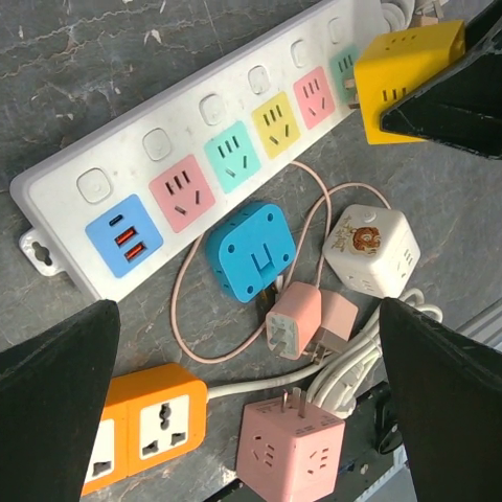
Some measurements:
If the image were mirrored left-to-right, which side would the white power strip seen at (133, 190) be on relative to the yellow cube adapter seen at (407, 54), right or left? right
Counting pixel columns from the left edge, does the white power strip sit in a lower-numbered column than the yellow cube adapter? yes
